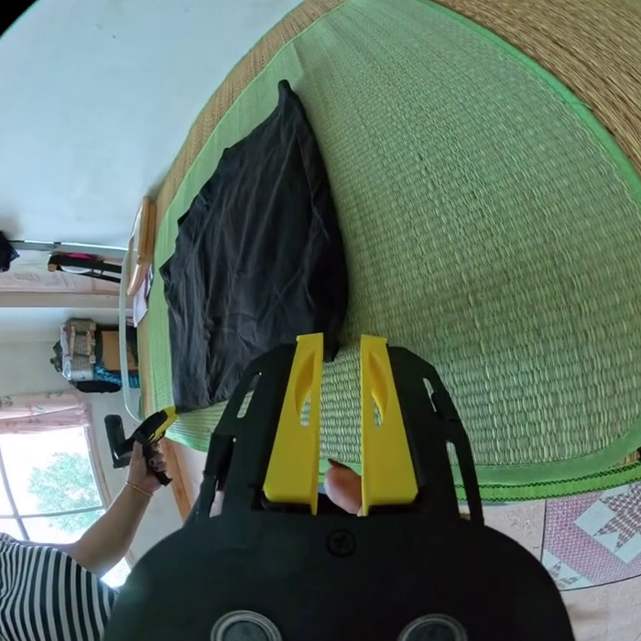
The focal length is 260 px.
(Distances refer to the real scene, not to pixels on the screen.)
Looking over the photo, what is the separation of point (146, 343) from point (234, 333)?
3.288 feet

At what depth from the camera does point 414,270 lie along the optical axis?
8.05 inches

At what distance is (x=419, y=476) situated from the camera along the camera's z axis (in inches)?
2.28

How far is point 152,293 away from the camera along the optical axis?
103.1 cm

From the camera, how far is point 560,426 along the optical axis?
4.40 inches

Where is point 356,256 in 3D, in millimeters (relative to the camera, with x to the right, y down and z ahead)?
(35, -63, 248)

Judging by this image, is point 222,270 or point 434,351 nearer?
point 434,351

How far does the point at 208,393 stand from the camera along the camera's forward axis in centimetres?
43.4

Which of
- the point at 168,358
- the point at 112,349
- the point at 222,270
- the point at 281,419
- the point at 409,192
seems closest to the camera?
the point at 281,419

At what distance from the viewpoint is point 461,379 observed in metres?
0.168

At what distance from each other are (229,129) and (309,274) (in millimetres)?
599

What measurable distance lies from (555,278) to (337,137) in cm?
28.9

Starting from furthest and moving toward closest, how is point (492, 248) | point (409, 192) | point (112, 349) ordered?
1. point (112, 349)
2. point (409, 192)
3. point (492, 248)

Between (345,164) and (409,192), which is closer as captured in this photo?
(409,192)

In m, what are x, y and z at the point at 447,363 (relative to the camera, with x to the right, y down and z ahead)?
(0.096, 0.032, 0.178)

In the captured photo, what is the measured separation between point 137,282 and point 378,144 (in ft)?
4.500

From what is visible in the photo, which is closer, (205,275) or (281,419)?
(281,419)

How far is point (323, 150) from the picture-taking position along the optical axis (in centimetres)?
29.6

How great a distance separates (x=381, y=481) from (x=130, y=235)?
1934 mm

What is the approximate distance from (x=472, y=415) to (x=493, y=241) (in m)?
0.130

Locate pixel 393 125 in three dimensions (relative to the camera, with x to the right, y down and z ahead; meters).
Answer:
(0.072, -0.210, 0.226)

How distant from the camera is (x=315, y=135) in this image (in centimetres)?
31.0

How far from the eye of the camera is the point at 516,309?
0.473 feet
